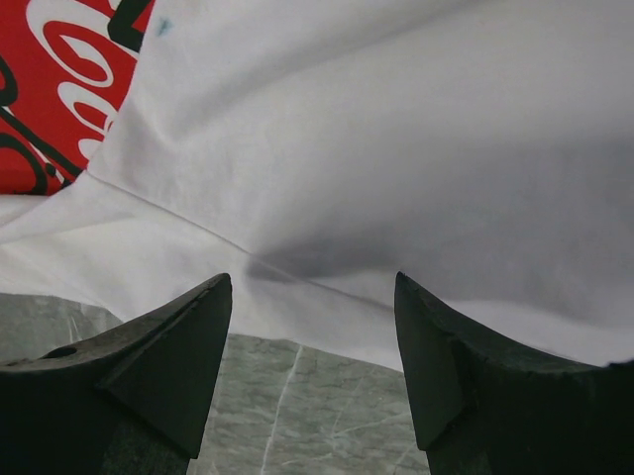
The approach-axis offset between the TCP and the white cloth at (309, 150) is 3.7 centimeters.
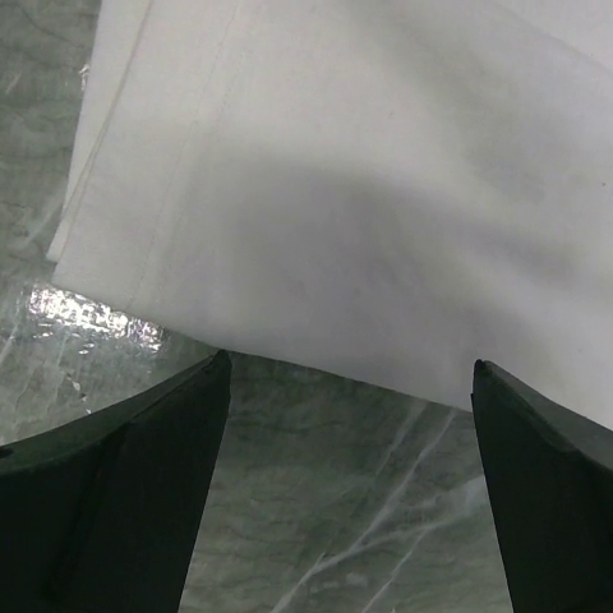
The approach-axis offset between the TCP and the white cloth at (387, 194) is 4.7 centimeters.
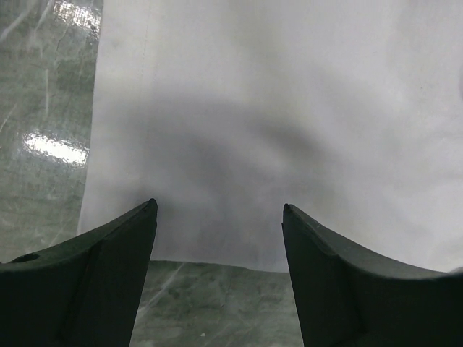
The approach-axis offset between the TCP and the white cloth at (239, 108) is 4.1 centimeters.
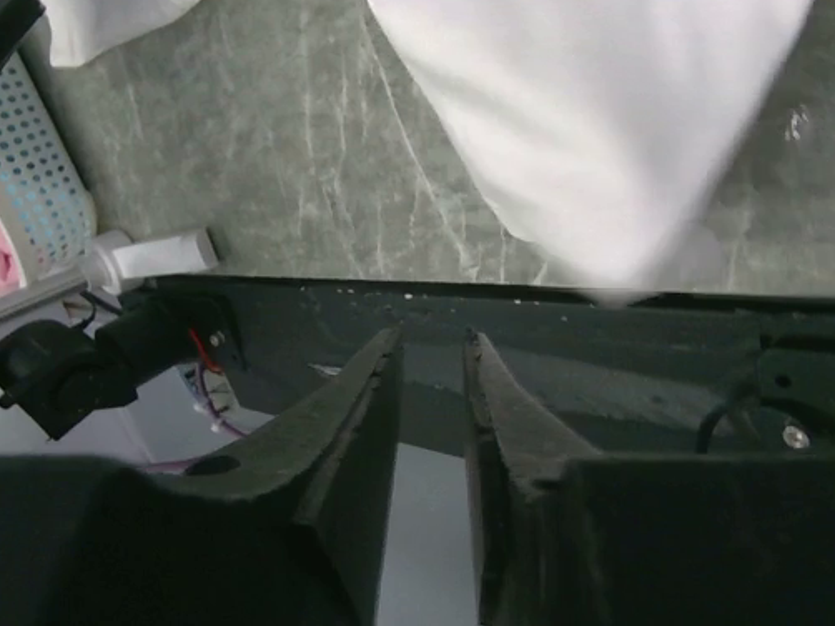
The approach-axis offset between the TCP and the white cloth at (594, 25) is 15.2 centimeters.
